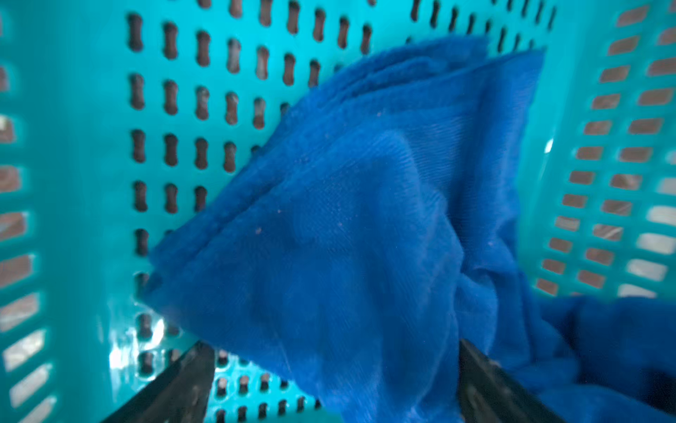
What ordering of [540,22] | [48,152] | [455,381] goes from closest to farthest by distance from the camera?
1. [48,152]
2. [455,381]
3. [540,22]

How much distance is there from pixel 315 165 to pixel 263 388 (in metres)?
0.102

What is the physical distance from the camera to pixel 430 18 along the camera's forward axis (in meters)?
0.101

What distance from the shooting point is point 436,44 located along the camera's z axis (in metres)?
0.097

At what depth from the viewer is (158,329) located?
9.2 centimetres

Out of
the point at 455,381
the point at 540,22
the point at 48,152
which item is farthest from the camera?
the point at 540,22

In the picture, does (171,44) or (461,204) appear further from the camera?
(461,204)

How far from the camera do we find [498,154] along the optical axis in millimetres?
95

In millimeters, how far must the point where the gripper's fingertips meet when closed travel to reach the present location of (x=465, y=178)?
88

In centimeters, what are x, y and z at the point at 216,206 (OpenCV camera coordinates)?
(-3.9, -0.2, 8.3)

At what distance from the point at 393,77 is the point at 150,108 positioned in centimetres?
8.6

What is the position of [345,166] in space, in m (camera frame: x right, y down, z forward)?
(0.005, -0.015, 0.082)

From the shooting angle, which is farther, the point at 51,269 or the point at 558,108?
the point at 558,108

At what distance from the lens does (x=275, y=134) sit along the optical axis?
8.8cm

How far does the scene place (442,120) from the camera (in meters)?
0.096

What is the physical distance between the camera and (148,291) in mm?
85

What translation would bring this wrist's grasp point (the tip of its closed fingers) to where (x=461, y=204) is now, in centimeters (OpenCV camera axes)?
(5.8, -5.4, 0.9)

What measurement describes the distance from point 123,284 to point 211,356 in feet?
0.132

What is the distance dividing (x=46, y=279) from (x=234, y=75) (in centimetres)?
8.0

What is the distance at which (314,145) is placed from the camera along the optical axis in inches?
3.32

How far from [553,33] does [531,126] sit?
0.041m

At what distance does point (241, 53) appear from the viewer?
0.264 feet

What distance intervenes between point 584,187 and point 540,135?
0.111ft

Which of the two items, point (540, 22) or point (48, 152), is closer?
point (48, 152)

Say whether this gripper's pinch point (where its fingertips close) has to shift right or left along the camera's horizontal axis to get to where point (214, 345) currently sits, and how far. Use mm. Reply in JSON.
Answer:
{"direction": "left", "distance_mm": 40}

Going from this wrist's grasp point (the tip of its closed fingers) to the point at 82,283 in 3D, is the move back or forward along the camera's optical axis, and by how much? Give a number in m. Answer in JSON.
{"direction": "back", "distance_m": 0.018}

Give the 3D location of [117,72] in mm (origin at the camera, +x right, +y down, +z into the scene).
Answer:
(-64, -40, 72)
